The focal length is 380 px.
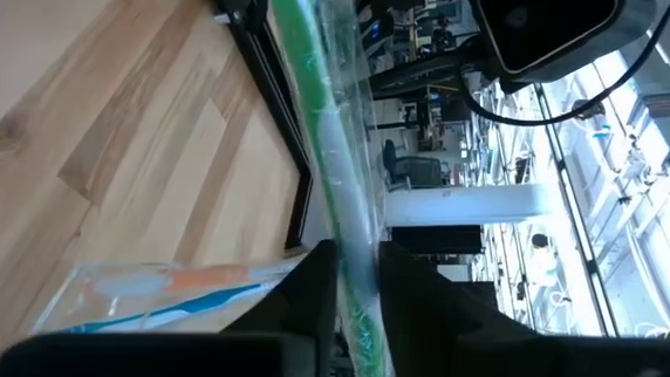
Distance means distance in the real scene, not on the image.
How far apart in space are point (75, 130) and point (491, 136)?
18.331 feet

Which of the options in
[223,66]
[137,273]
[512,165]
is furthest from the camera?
[512,165]

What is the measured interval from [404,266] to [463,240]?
16.420 ft

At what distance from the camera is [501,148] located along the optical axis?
5.24 meters

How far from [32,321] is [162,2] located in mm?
284

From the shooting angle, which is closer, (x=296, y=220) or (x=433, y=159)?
(x=296, y=220)

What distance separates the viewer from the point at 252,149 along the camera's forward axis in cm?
51.1

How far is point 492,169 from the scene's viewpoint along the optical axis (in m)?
5.20

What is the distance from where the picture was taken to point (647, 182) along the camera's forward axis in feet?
12.50

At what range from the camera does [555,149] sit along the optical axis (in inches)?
195.25

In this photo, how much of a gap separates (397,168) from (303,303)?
5.28m

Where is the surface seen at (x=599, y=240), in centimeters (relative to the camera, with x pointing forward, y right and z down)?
(439.1, 299.9, 59.4)

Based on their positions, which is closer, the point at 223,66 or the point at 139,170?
the point at 139,170

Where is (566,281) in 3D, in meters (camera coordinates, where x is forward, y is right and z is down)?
(4.440, 2.664, 1.076)

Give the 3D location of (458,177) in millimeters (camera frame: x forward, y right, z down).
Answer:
(5191, 1664, -148)

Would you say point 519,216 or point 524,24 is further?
point 519,216

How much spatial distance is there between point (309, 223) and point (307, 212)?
0.80 inches

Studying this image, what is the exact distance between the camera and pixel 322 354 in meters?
0.07

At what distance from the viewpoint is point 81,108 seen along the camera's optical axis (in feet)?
0.85

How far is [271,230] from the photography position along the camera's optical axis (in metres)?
0.56

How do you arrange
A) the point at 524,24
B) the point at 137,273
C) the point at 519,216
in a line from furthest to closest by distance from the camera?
the point at 519,216, the point at 137,273, the point at 524,24

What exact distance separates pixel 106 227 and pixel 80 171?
0.05 m

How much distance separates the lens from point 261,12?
19.35 inches
